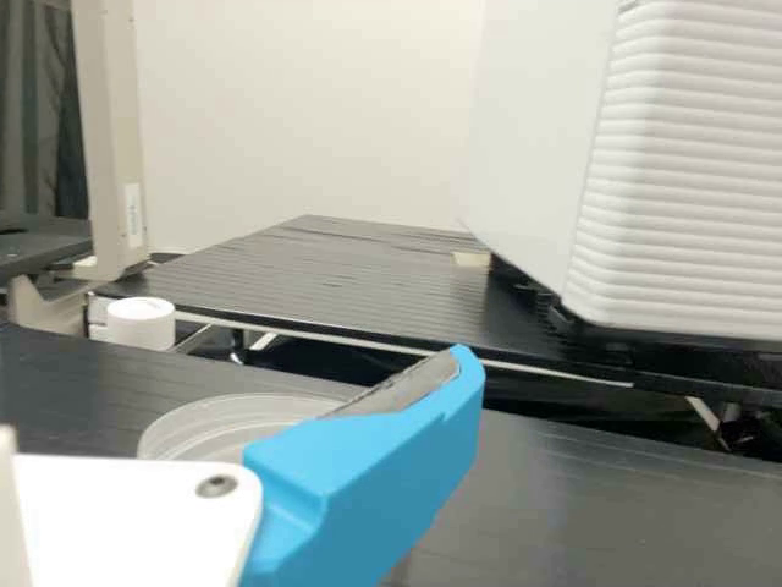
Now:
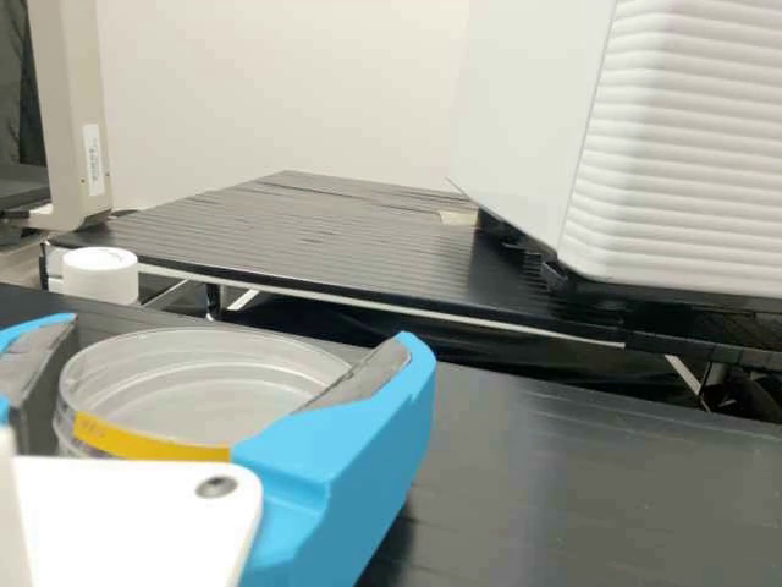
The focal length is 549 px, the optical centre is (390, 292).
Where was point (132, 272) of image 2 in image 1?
[170, 320]
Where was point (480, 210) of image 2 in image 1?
[491, 252]
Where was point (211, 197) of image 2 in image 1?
[237, 244]
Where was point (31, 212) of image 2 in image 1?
[74, 264]
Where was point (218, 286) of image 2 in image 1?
[242, 331]
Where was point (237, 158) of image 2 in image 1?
[259, 202]
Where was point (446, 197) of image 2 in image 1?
[458, 237]
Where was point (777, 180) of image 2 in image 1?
[764, 232]
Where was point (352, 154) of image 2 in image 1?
[369, 197]
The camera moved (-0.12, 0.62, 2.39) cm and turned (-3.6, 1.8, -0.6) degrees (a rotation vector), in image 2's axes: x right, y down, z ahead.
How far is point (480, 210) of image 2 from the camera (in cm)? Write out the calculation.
In image 1: (491, 252)
Lens distortion: small
Corrected for the turn = (491, 252) rotated by (3.6, -1.8, 0.6) degrees = (474, 218)
Shift in y = 218 - 210 = 8 px, too small to triangulate
Depth by eye ≈ 60.2 cm
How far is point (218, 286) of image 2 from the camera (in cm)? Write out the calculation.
In image 1: (242, 331)
Lens distortion: small
Corrected for the turn = (242, 331) rotated by (3.6, -1.8, 0.6) degrees = (223, 295)
Shift in y = 295 - 286 = 9 px, too small to triangulate
Depth by eye ≈ 38.1 cm
